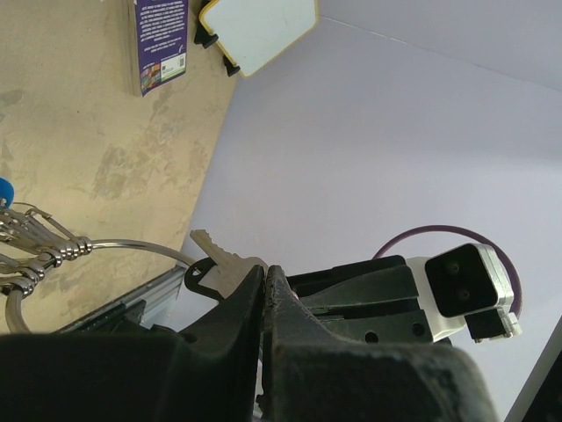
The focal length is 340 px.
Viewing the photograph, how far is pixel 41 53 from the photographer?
0.331 m

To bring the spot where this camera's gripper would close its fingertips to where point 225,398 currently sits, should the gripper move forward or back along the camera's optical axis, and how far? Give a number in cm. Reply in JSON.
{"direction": "back", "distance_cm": 9.5}

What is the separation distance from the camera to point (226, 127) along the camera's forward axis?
0.877m

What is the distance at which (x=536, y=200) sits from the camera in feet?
2.577

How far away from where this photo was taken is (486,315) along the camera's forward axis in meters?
0.216

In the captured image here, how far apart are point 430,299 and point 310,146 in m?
0.657

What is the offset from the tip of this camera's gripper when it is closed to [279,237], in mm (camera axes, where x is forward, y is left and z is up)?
(740, 7, -37)

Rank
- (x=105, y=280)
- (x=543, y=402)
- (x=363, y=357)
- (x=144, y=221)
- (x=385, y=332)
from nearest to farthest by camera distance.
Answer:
(x=363, y=357), (x=385, y=332), (x=105, y=280), (x=144, y=221), (x=543, y=402)

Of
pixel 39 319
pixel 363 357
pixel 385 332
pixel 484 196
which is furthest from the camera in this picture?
pixel 484 196

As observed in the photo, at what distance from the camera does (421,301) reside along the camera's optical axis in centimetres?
23.2

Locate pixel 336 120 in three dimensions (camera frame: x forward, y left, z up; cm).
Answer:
(83.6, -12.5, 22.8)

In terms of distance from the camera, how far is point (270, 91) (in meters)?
0.852

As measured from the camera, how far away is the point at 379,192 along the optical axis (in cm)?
83.8

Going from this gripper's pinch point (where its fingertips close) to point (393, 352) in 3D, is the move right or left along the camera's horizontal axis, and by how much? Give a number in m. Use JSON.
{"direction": "right", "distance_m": 0.018}

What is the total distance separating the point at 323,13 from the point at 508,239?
0.693 m

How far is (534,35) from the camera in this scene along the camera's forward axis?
608 millimetres

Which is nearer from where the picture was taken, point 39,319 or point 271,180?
point 39,319

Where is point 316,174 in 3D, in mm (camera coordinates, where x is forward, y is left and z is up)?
(856, -78, 99)

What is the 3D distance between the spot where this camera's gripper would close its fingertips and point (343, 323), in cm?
6.8

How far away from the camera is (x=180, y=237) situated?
0.857 m

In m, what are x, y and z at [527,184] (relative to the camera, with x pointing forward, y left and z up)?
(0.784, -0.561, 0.069)

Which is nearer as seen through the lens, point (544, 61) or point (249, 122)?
point (544, 61)

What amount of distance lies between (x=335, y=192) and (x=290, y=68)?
0.327 meters

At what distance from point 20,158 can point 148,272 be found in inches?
17.71

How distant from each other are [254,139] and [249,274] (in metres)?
0.777

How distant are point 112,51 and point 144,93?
0.065 m

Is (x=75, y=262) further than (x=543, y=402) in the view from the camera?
No
